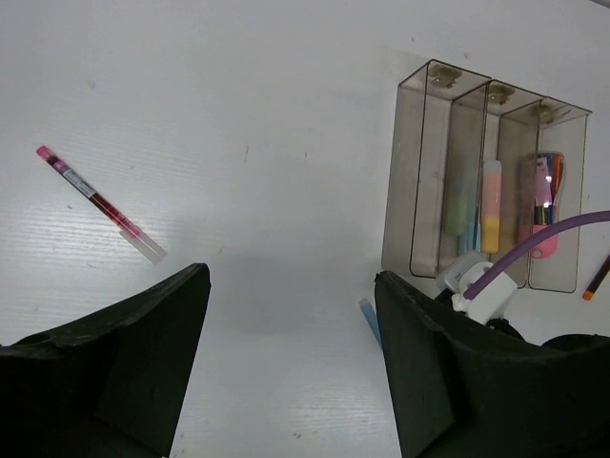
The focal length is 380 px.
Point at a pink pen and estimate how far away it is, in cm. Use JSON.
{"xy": [132, 233], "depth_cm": 34.7}
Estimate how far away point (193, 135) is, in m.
0.370
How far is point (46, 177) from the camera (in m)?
0.329
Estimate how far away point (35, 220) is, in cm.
32.6
